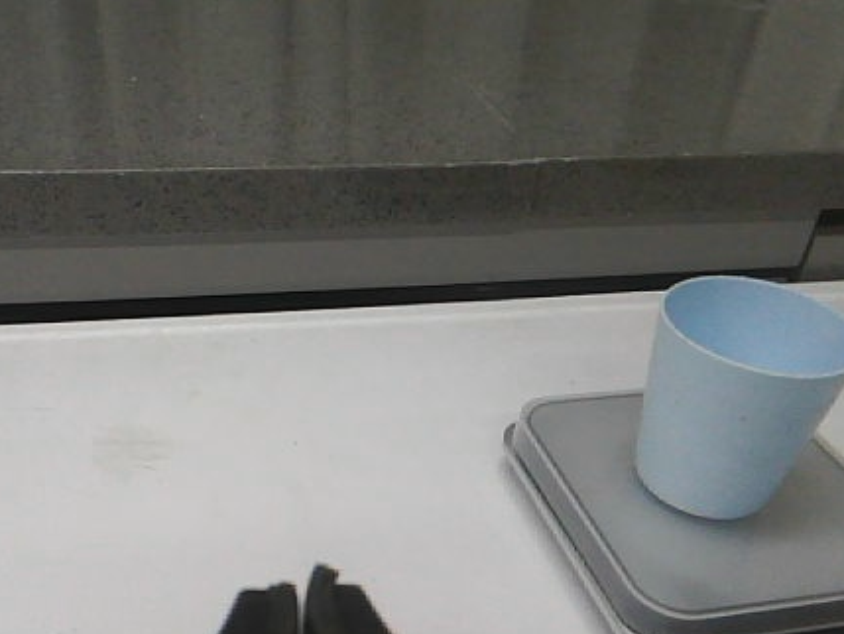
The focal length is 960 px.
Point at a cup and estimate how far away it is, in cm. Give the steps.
Pixel: (715, 451)
Opposite edges: (723, 519), (770, 283)
Span in pixels = √((770 - 723)² + (519 - 283)²) = 241 px
True span ≈ 10.0 cm
Distance from the camera = focal length · true span / span in pixels = 960 · 10.0 / 241 = 39.8 cm
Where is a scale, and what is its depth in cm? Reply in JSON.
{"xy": [772, 629], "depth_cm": 38.4}
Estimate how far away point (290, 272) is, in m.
0.610
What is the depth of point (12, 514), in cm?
45.0
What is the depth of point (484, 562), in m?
0.439
